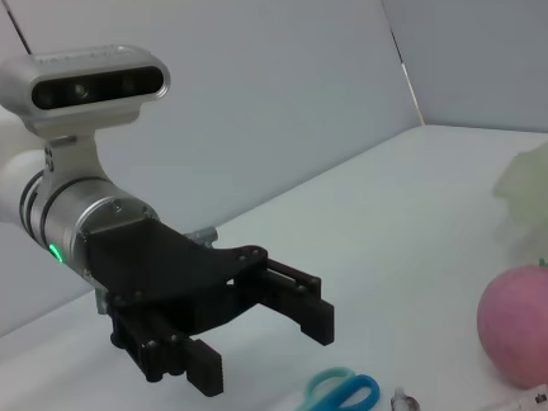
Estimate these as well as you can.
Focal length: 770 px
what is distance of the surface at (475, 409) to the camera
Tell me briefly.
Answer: About 16.0 inches from the camera.
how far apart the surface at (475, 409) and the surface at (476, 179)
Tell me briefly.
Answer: 13.9 inches
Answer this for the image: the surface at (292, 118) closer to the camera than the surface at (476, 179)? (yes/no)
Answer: No.
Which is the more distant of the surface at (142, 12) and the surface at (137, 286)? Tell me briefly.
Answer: I'd go with the surface at (142, 12).
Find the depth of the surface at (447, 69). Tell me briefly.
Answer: It's 34.8 inches away.
